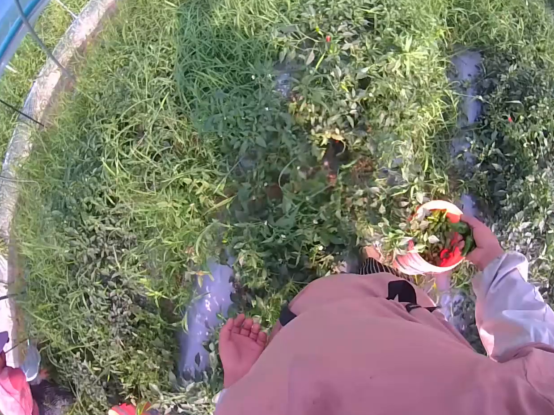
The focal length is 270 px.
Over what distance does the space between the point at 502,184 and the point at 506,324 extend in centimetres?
114.5

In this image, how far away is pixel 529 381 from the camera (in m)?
0.110

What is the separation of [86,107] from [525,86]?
2830mm

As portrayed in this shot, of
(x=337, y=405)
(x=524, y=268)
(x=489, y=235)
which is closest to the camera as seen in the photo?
(x=337, y=405)

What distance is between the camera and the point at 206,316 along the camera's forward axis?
1.273 metres

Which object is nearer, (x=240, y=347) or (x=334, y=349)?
(x=334, y=349)

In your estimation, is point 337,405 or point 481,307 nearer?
point 337,405

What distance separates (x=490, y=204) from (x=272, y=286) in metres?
1.189

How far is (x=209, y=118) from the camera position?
1.047 metres

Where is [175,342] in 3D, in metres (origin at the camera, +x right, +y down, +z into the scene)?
(-0.587, 0.729, 1.315)

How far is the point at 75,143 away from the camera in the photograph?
1126 millimetres

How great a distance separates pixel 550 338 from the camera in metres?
0.171

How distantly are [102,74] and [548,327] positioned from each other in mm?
2015

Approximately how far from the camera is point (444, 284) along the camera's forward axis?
1162 mm

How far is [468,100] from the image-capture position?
4.112 ft

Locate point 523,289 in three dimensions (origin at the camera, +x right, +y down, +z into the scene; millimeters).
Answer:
(382, 135, 287)

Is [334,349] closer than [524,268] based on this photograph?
Yes

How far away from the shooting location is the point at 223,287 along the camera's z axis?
1334 mm

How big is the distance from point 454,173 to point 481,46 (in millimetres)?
1055

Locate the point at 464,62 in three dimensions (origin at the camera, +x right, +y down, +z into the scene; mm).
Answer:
(1279, -1061, 1401)

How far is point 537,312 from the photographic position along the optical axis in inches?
9.28

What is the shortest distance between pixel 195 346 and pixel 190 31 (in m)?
1.642

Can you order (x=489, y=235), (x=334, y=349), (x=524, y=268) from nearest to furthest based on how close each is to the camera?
(x=334, y=349) → (x=524, y=268) → (x=489, y=235)
